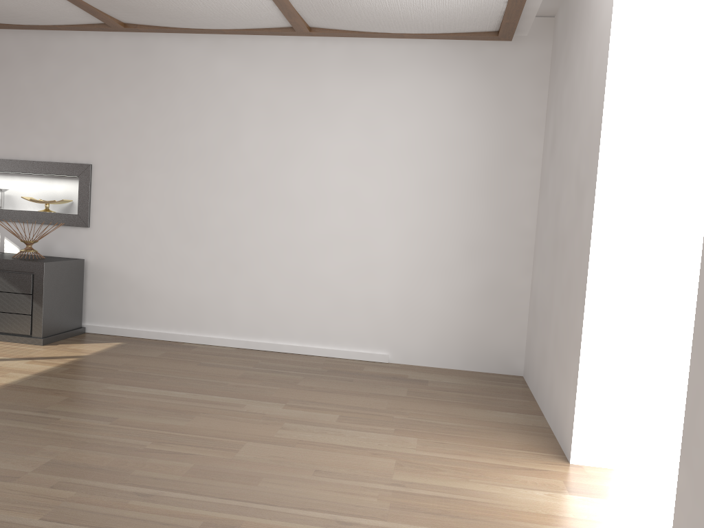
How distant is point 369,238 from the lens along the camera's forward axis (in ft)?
15.2

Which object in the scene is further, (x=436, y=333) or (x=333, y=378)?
(x=436, y=333)

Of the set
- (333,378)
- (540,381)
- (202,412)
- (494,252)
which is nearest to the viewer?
(202,412)

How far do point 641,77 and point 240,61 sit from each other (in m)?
3.02

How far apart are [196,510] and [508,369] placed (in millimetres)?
2925

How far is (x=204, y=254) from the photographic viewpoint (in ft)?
15.8

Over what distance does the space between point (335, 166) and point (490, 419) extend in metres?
2.21

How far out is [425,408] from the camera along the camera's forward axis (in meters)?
3.55

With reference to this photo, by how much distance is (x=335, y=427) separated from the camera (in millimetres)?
3110

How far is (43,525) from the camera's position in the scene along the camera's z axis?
6.48ft

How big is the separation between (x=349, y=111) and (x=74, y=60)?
2.28m

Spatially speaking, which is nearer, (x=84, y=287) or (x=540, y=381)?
(x=540, y=381)

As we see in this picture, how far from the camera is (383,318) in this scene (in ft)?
15.2

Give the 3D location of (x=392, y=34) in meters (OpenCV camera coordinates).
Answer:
(0.28, -1.59, 4.21)

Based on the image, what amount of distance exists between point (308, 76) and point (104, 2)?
147cm

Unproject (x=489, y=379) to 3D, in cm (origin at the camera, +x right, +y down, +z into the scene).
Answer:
(98, 82, 435)

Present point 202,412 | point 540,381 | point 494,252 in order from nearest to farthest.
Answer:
point 202,412
point 540,381
point 494,252

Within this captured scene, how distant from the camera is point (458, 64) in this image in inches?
175

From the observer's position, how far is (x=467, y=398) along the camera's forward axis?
3811mm

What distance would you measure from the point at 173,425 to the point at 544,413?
2.08 metres

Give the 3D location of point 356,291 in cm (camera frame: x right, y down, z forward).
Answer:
(3, 21, 466)

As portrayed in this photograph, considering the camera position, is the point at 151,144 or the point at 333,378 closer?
the point at 333,378

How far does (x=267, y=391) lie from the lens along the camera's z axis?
3.66 meters
